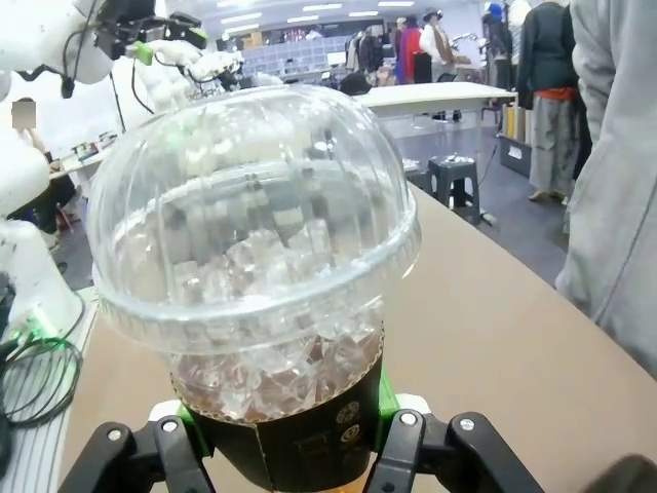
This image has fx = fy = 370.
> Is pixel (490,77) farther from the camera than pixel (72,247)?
Yes
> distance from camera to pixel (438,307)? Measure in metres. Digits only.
0.41
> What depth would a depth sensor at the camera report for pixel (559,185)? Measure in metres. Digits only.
2.51
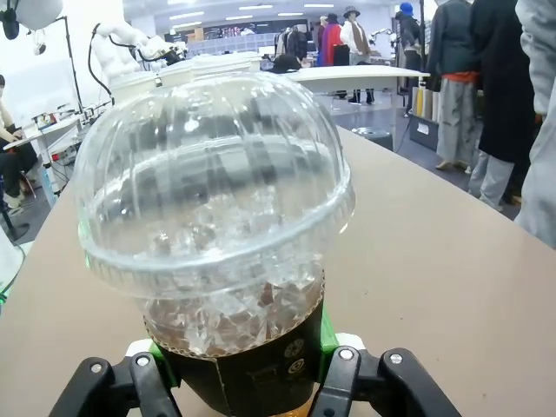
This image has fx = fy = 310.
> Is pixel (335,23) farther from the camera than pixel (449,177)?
Yes
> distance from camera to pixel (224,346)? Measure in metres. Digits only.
0.09
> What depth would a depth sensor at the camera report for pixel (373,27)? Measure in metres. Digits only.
4.85
